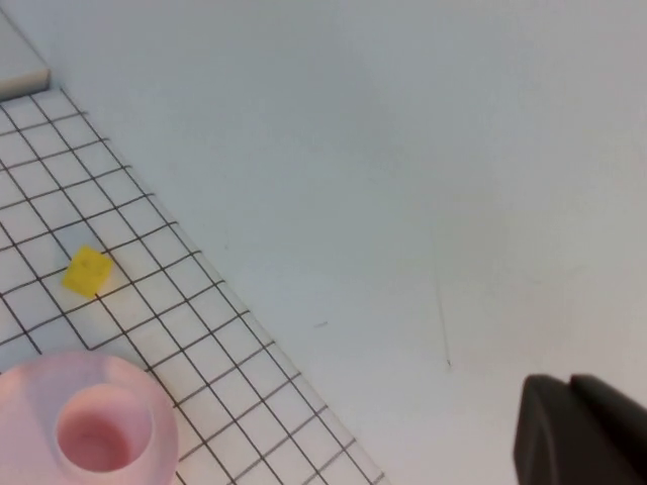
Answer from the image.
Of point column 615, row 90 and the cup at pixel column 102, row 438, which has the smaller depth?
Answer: Point column 615, row 90.
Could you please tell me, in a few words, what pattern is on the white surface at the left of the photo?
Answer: A grid of black lines
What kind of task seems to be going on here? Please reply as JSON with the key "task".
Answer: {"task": "handling small objects on a tabletop, though the exact goal is unclear"}
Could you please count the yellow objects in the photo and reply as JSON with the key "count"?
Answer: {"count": 1}
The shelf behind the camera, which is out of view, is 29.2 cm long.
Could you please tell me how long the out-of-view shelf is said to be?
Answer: The shelf is said to be 29.2 cm long.
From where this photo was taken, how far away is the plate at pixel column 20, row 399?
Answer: It's about 53.5 cm away.
